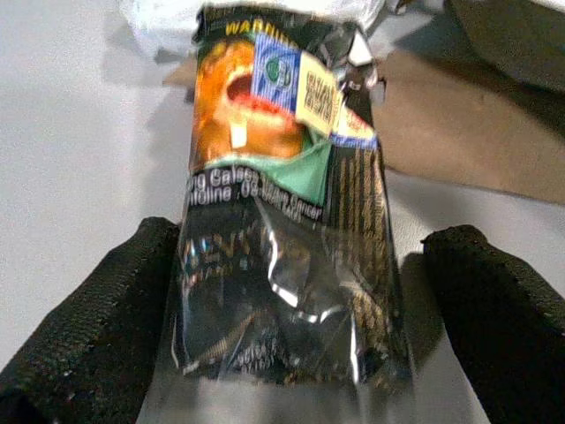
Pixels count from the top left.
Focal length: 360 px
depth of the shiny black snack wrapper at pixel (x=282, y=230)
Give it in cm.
7.5 centimetres
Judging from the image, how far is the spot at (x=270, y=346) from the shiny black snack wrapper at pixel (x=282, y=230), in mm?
23 millimetres
